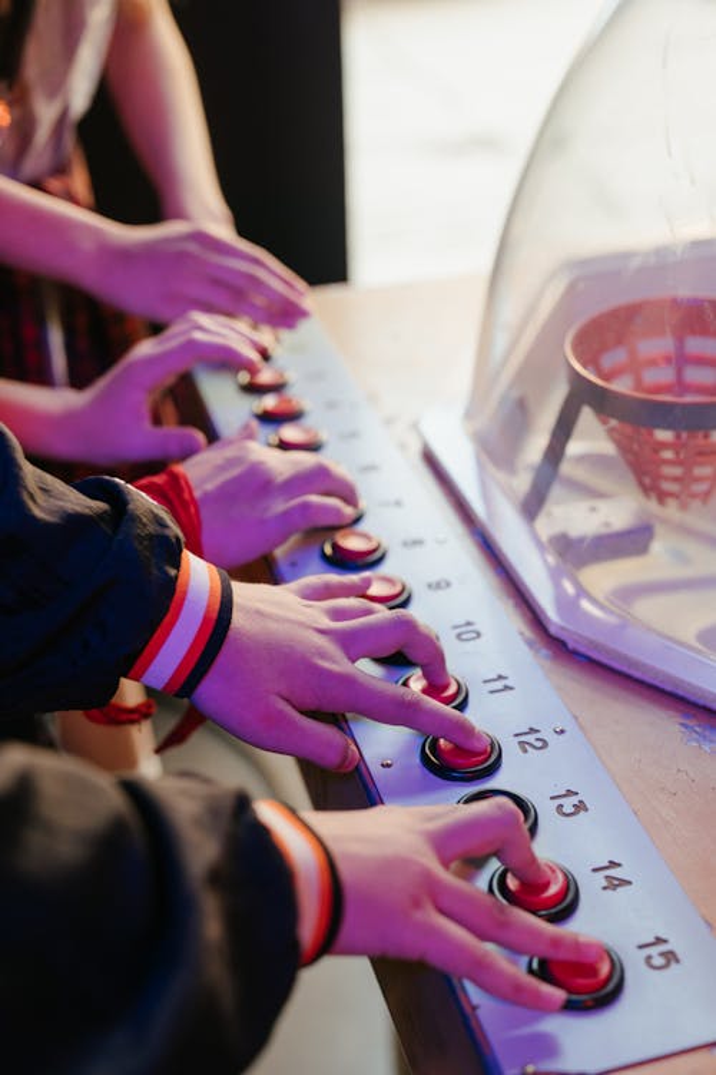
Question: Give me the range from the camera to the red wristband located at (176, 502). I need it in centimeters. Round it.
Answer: approximately 97 centimetres

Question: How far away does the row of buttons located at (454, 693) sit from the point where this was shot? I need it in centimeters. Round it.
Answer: approximately 82 centimetres

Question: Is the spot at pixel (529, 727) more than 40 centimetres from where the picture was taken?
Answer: yes

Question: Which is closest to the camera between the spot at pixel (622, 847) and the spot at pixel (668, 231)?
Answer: the spot at pixel (622, 847)

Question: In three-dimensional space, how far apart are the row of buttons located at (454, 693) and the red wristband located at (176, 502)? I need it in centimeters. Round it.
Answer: approximately 23 centimetres

